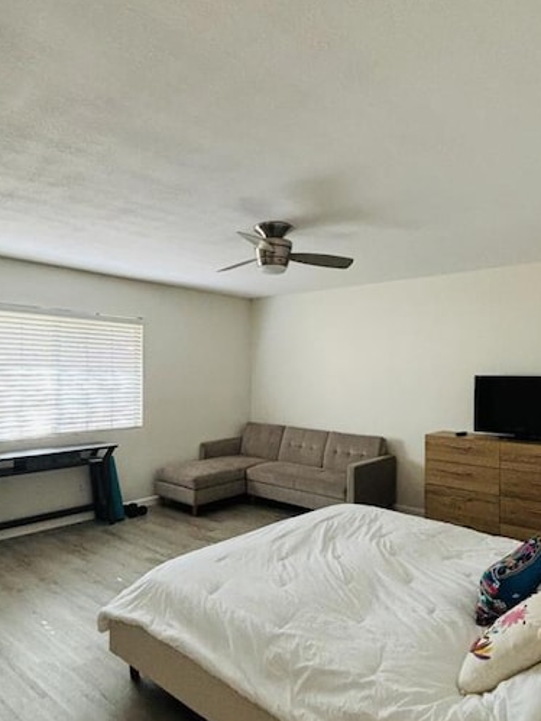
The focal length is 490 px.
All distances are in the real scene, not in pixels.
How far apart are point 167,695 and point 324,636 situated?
1.04 meters

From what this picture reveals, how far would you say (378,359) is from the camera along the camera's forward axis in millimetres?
5578

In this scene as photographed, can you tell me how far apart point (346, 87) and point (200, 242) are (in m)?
2.19

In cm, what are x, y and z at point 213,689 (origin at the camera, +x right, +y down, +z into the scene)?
(-23, 132, 190)

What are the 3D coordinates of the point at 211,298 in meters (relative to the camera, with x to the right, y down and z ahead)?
(-0.76, -0.78, 6.34)

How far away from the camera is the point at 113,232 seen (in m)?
3.58

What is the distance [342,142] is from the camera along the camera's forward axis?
2.21 metres

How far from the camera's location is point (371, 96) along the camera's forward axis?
72.7 inches

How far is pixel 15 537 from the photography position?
14.5ft

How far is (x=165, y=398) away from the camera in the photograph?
5.83 metres

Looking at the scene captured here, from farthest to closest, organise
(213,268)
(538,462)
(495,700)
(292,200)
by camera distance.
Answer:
1. (213,268)
2. (538,462)
3. (292,200)
4. (495,700)

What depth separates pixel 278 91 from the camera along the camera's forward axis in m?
1.82

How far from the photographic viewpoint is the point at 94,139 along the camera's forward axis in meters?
2.19

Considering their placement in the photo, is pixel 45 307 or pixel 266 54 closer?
pixel 266 54

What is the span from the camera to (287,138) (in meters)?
2.17

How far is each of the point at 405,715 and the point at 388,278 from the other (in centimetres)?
446

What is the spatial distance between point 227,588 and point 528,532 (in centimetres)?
303

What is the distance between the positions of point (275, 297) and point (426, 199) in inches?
152

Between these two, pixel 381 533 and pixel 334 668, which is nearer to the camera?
pixel 334 668

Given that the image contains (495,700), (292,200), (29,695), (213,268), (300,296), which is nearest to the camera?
(495,700)

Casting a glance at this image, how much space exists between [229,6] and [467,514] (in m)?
4.22

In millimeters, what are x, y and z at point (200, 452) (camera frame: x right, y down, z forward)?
(-886, 1175, 6109)

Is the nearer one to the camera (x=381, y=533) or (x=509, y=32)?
(x=509, y=32)
